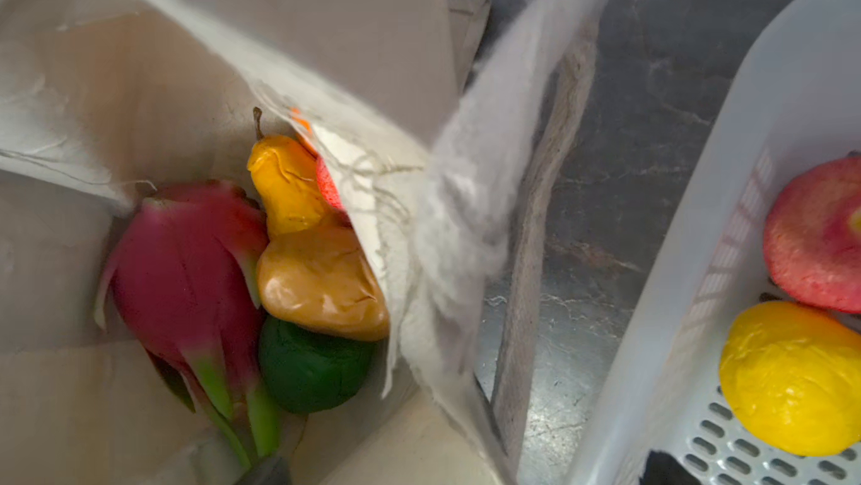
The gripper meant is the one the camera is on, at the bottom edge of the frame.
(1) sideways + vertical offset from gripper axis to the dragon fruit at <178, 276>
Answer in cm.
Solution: left by 15.3 centimetres; down by 3.5 centimetres
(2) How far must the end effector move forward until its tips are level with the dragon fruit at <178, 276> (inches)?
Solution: 5.4 inches
